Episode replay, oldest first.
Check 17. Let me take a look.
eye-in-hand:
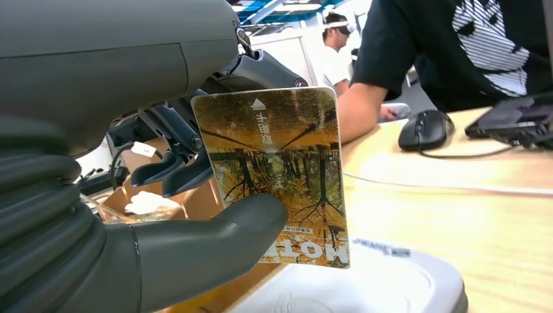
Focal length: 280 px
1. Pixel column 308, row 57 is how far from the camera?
0.691 metres
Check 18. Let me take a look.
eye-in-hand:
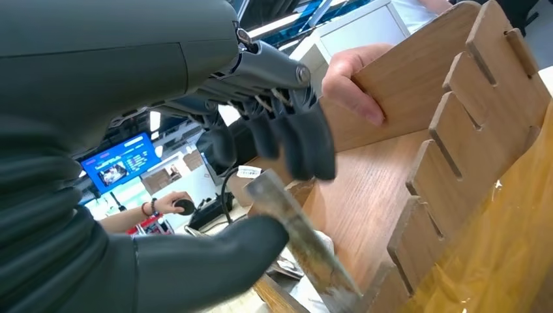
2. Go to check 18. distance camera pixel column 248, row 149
0.784 metres
